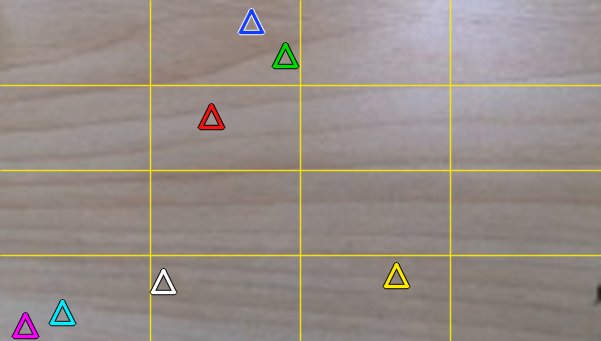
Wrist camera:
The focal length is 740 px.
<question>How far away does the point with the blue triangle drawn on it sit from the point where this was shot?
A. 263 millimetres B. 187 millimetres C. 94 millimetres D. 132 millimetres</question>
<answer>B</answer>
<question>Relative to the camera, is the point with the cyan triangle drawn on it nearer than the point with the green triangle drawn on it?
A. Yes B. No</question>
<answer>A</answer>
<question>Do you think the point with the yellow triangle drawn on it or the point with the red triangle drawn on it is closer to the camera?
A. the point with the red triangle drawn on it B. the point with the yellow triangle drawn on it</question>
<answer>B</answer>
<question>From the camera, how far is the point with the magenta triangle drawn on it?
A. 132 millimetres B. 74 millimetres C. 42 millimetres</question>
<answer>A</answer>
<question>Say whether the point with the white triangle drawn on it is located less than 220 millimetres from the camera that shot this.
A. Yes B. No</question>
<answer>A</answer>
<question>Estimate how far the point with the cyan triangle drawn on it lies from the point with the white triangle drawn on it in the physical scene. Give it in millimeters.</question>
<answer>20 millimetres</answer>
